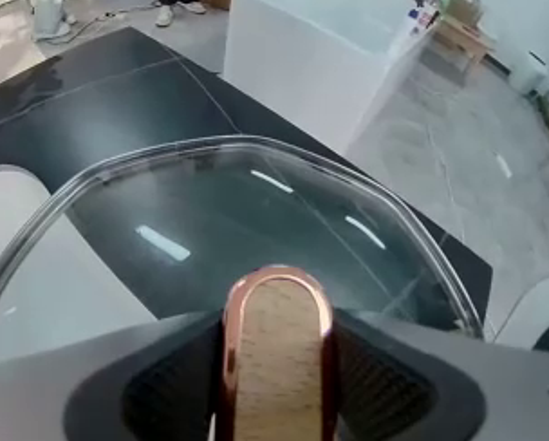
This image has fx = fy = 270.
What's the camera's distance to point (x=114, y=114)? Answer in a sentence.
Relative to the camera, point (x=114, y=114) sits at a depth of 7.7 inches.
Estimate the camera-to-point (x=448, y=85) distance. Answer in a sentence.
From the lens, point (x=448, y=85) is about 79.9 inches away.
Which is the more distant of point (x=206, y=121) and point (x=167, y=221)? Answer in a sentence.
Looking at point (x=206, y=121) and point (x=167, y=221), the one further back is point (x=206, y=121).
